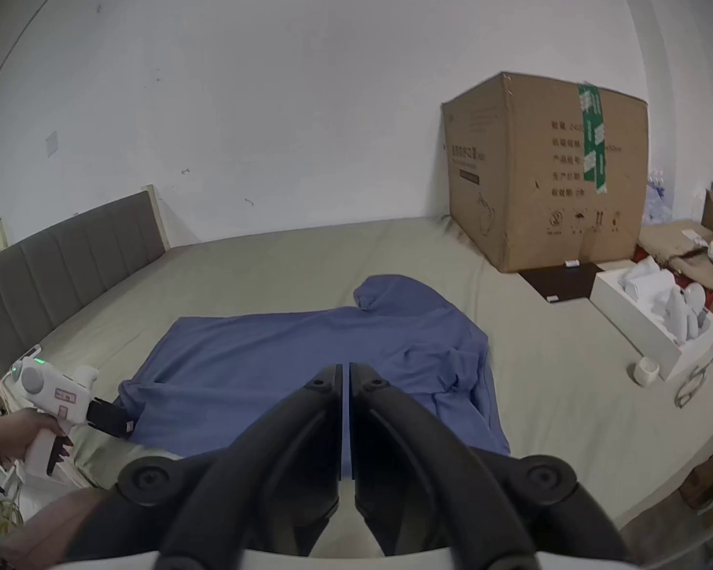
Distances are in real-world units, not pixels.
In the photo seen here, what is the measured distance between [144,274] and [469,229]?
53.50 inches

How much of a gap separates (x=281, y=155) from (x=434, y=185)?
69.9 centimetres

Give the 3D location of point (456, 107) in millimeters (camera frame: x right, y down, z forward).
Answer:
(365, -618, 796)

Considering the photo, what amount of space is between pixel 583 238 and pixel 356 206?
0.909 meters

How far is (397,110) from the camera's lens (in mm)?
988

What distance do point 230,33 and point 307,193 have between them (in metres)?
0.896

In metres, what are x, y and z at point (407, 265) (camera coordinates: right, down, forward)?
(0.141, -0.052, 0.754)

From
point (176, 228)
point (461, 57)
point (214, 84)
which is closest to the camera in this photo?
point (461, 57)

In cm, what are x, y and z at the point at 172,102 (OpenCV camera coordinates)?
(-93.0, -89.4, 95.9)

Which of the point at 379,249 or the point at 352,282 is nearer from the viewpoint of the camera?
the point at 352,282

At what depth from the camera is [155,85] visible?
0.904 meters

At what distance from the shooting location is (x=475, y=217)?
828 mm

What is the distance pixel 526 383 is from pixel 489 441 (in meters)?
0.132

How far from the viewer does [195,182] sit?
116.6 cm

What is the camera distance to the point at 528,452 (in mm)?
257

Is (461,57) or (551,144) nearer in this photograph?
(551,144)

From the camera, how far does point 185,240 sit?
1.320m

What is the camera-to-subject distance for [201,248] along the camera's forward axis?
119.7 centimetres

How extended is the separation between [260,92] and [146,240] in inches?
36.96

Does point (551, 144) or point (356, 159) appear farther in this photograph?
point (356, 159)

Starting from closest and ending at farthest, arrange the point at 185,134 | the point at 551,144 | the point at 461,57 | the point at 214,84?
1. the point at 551,144
2. the point at 461,57
3. the point at 214,84
4. the point at 185,134

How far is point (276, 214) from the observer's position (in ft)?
4.045

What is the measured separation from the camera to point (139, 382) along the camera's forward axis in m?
0.409
